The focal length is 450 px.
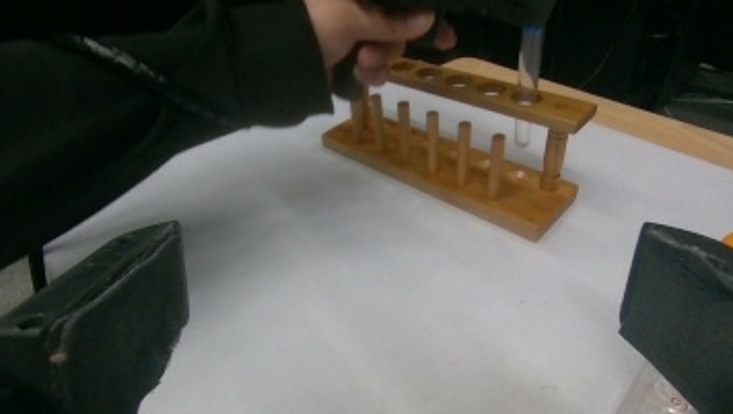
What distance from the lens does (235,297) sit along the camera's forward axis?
0.32 m

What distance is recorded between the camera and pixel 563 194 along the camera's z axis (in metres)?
0.35

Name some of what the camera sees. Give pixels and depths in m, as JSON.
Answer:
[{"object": "wooden rack", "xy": [462, 143], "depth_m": 0.345}]

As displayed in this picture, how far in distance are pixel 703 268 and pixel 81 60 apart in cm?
29.3

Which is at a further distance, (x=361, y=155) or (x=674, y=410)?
(x=361, y=155)

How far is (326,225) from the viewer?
374 millimetres

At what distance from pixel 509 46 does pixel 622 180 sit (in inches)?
47.74

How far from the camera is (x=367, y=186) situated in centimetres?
41.3

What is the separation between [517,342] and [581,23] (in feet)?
4.63

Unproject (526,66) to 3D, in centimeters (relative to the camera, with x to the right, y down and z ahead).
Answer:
(11.1, -9.8, 31.5)

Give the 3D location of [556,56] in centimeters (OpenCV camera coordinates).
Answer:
(61.7, -48.8, 146.6)

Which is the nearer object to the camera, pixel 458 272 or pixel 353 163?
pixel 458 272

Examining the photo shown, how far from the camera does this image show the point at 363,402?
24.8 centimetres

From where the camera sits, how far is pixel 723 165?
0.42 metres

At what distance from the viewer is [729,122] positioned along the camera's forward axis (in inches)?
62.01

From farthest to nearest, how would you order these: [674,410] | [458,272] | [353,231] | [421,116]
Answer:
[421,116], [353,231], [458,272], [674,410]

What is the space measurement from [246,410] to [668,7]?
1659 millimetres

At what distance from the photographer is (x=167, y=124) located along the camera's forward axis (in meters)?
0.27
